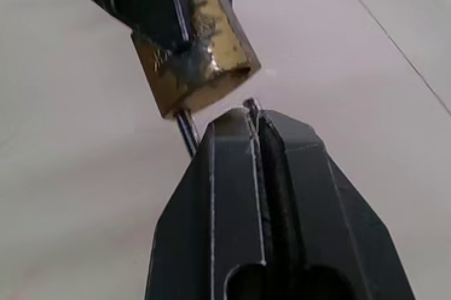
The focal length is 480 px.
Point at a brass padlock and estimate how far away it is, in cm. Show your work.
Pixel: (189, 80)
Edge pixels: (144, 70), (238, 24)
Apparent span = sqrt((238 - 144)^2 + (70 - 24)^2) = 105 px
True span ≈ 2.4 cm
Distance = focal length * true span / apparent span = 480 * 2.4 / 105 = 11.0 cm
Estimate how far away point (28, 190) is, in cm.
18.8
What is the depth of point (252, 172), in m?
0.07
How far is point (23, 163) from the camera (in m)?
0.20
